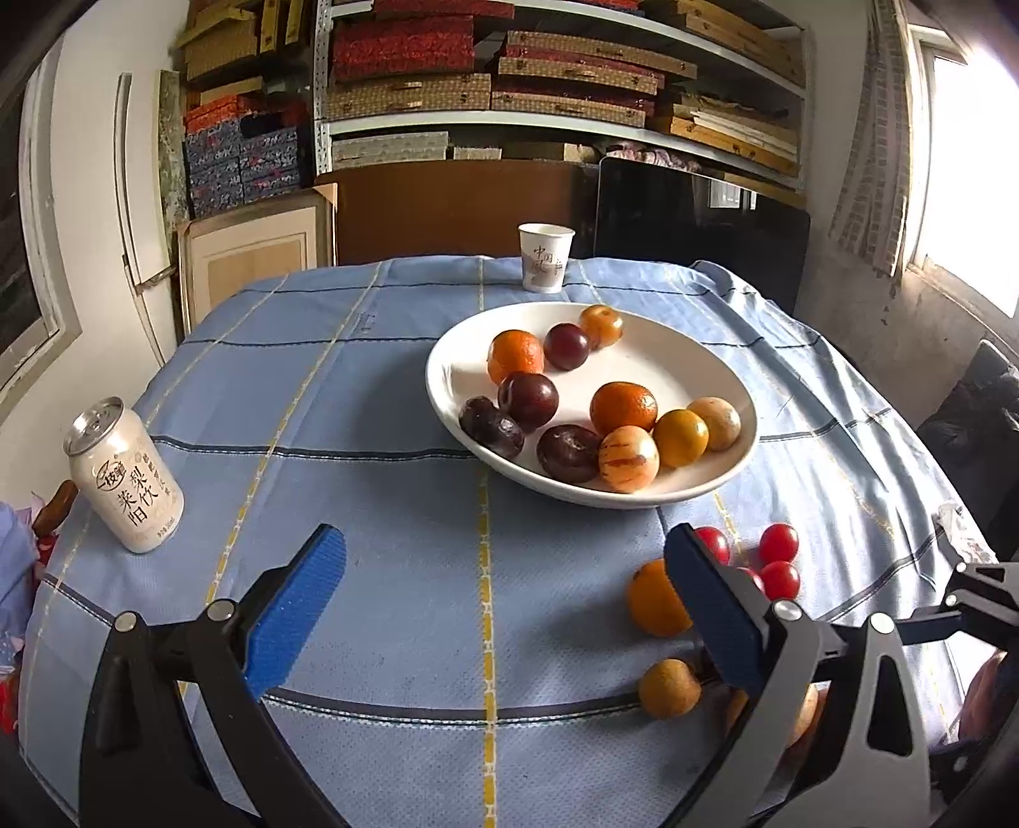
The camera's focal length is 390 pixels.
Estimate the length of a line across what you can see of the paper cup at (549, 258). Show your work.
Actual size ≈ 5.9 cm
Edge pixels: (521, 255), (567, 261)
Apparent size = √((567 - 521)² + (261 - 255)²) = 46 px
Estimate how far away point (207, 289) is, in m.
1.039
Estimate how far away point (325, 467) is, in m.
0.244
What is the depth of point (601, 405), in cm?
24.7
